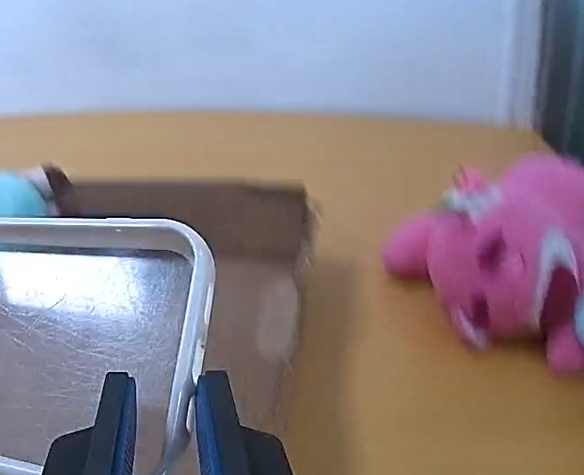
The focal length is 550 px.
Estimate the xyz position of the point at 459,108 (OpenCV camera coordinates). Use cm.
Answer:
(31.6, -23.1, 95.7)

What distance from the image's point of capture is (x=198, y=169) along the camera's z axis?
733 millimetres

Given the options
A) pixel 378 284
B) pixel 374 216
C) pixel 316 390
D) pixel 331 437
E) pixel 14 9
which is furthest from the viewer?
pixel 14 9

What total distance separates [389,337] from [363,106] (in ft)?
1.968

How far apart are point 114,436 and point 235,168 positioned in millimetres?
662

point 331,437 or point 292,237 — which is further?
point 292,237

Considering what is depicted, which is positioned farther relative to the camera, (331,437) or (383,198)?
(383,198)

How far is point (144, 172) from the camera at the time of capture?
724mm

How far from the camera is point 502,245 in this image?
0.409 m

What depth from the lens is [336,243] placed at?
0.580 metres

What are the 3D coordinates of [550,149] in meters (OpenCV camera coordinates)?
(0.457, -0.147, 0.867)

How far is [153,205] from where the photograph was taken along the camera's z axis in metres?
0.518

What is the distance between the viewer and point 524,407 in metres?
0.383

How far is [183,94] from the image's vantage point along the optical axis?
95.0cm

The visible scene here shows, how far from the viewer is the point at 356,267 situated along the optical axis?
21.31 inches

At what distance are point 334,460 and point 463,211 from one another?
215mm

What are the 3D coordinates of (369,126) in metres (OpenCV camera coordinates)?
(0.136, -0.185, 0.914)

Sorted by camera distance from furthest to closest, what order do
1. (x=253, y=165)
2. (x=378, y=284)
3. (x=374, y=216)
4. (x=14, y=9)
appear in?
(x=14, y=9), (x=253, y=165), (x=374, y=216), (x=378, y=284)

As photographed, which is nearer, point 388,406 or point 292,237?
point 388,406

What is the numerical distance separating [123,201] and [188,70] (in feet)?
1.601

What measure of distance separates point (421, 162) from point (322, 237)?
0.276 meters

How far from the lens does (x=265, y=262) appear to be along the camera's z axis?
528mm

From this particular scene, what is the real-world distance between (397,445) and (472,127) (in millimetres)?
713
